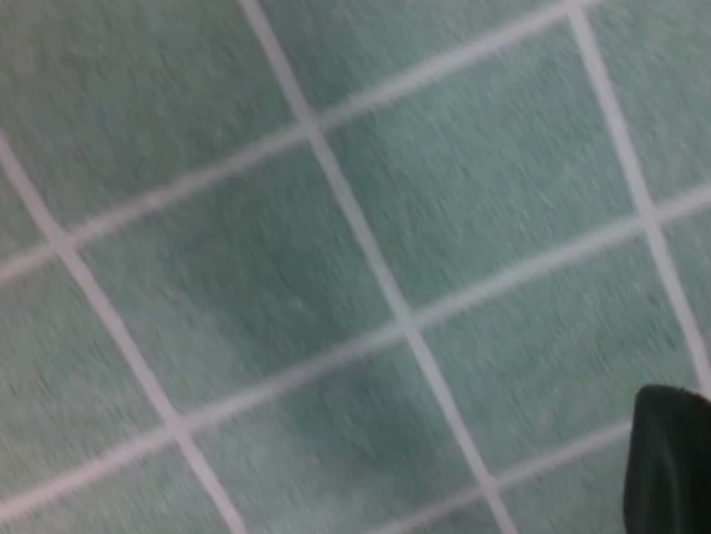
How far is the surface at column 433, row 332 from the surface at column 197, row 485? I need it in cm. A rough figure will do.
Approx. 5 cm.
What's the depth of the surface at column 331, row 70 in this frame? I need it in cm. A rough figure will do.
Approx. 14 cm.
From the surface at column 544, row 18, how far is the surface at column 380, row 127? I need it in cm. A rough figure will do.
Approx. 3 cm.
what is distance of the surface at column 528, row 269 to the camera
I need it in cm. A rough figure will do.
Approx. 15 cm.
